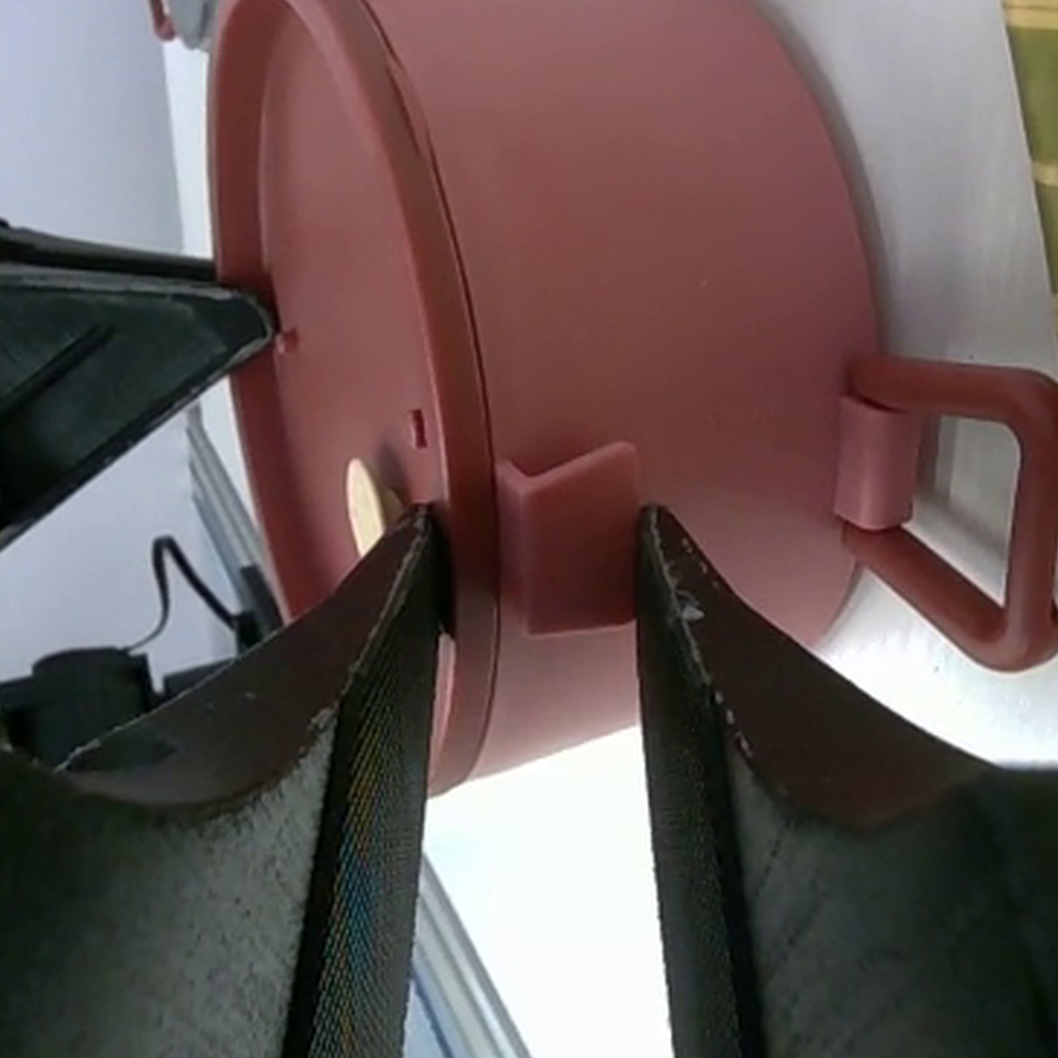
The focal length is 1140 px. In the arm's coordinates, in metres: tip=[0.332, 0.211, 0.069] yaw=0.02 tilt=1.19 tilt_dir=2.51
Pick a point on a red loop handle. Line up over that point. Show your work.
Red loop handle: pixel (1015, 632)
Spot straight below the gripper: (720, 492)
Offset right in the picture ≈ 0.038 m
Offset up in the picture ≈ -0.009 m
Picture right, in the arm's axes = (cos(yaw), sin(yaw)) = (cos(0.02), sin(0.02)) = (1.000, 0.020)
Picture up, in the arm's axes = (-sin(yaw), cos(yaw)) = (-0.020, 1.000)
Move = offset right × picture right + offset up × picture up = 0.038 × (1.000, 0.020) + (-0.009) × (-0.020, 1.000) = (0.038, -0.008) m
Goal = tip + move = (0.332, 0.211) + (0.038, -0.008) = (0.370, 0.203) m
Length of the move = √(0.038² + (-0.008)²) = 0.039 m
Lined up before the move (within 0.02 m)? 0.039 ≥ 0.02, so no
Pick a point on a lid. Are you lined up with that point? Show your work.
Lid: pixel (324, 187)
Spot straight below the gripper: (720, 492)
Offset right in the picture ≈ -0.096 m
Offset up in the picture ≈ 0.034 m
Picture right, in the arm's axes = (cos(yaw), sin(yaw)) = (cos(0.02), sin(0.02)) = (1.000, 0.020)
Picture up, in the arm's axes = (-sin(yaw), cos(yaw)) = (-0.020, 1.000)
Move = offset right × picture right + offset up × picture up = -0.096 × (1.000, 0.020) + 0.034 × (-0.020, 1.000) = (-0.097, 0.032) m
Goal = tip + move = (0.332, 0.211) + (-0.097, 0.032) = (0.235, 0.243) m
Length of the move = √((-0.097)² + 0.032²) = 0.102 m
Lined up (within 0.02 m)? 0.102 ≥ 0.02, so no
